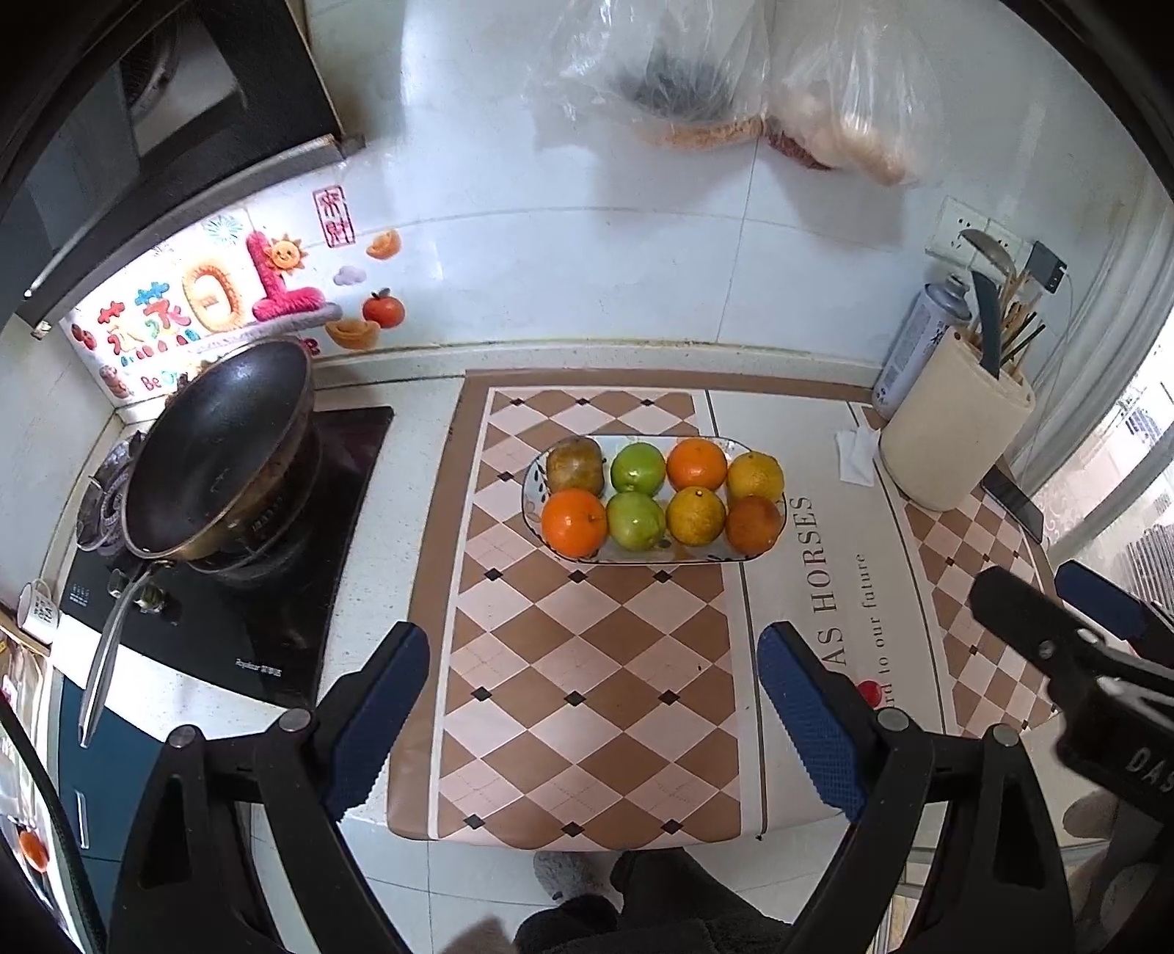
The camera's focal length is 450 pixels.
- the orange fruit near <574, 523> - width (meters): 0.059
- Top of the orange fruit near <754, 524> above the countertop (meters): 0.075
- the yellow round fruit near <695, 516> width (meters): 0.055
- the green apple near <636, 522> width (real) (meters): 0.053
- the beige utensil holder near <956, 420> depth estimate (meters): 0.381
